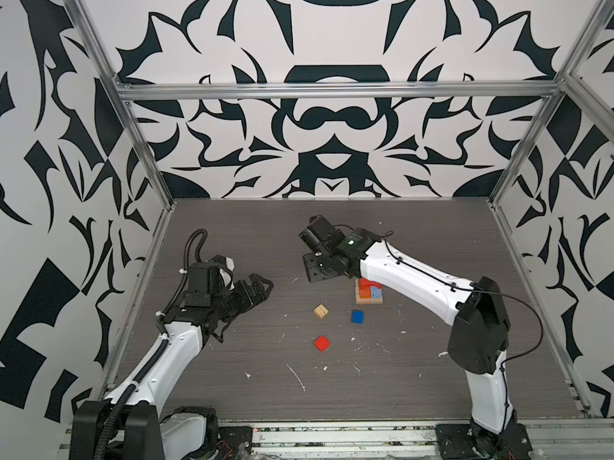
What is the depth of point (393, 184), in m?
1.24
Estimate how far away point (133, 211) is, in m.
1.08
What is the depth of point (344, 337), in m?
0.91
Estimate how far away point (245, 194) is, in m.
1.27
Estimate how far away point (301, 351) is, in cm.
89.2
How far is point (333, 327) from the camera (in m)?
0.93
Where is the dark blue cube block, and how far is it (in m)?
(359, 317), 0.949 m
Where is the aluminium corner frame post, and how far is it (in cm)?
(156, 171), 116.7 cm
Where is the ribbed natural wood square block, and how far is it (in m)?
(320, 310), 0.947 m
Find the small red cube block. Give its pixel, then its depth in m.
(321, 343), 0.896 m
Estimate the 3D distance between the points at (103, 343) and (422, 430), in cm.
82.6
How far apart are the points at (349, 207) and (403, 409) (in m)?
0.69
